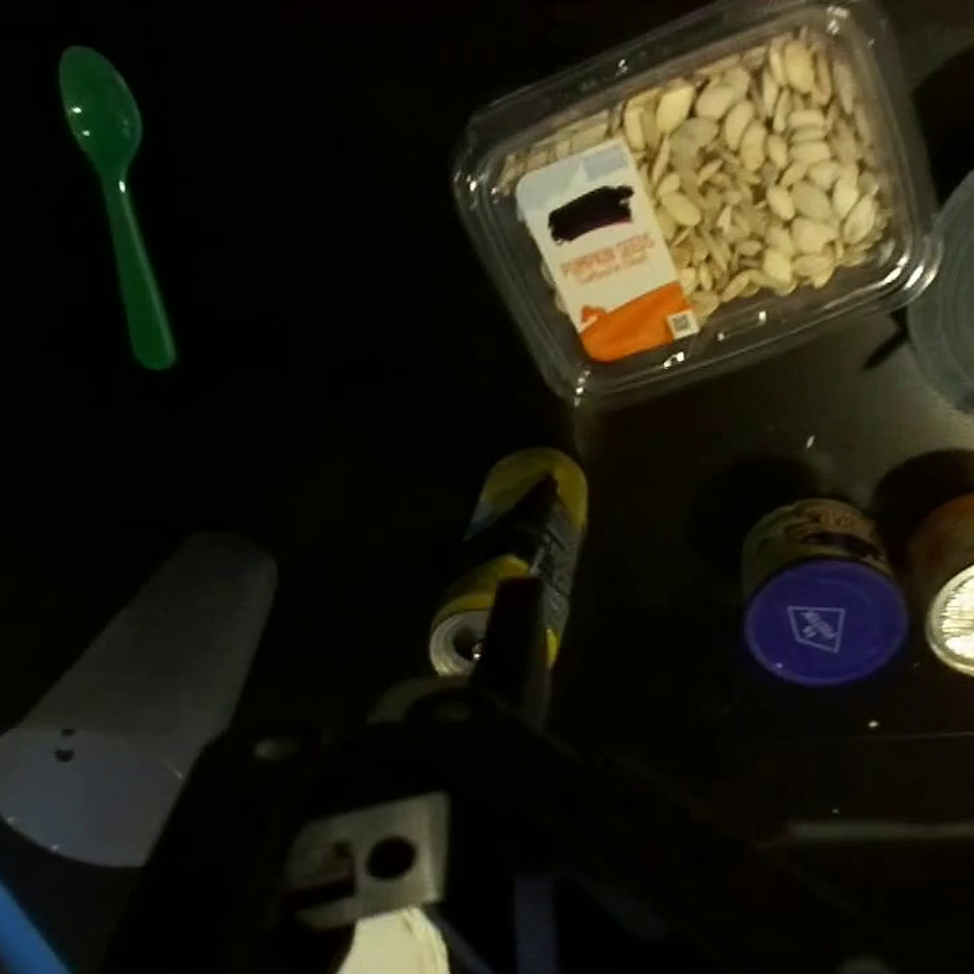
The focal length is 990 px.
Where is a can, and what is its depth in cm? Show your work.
Position in the image: (825, 610)
Opposite edges: (782, 508), (847, 681)
Size in the image = √((847 - 782)² + (681 - 508)²) = 185 px
True size ≈ 10.3 cm
Depth = focal length × true size / size in the image = 990 × 10.3 / 185 = 55.1 cm
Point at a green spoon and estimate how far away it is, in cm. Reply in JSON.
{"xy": [104, 119], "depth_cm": 45.1}
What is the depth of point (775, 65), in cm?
40.0
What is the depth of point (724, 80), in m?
0.40
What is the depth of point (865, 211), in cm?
42.4
